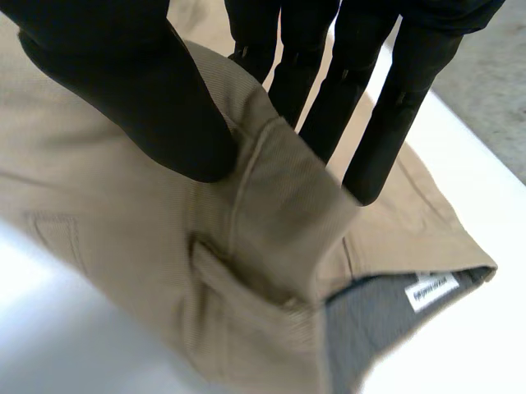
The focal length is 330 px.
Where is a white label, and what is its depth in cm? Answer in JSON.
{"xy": [431, 289], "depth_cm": 25.1}
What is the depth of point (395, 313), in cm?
22.1
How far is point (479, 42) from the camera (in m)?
0.564
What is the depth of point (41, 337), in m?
0.151
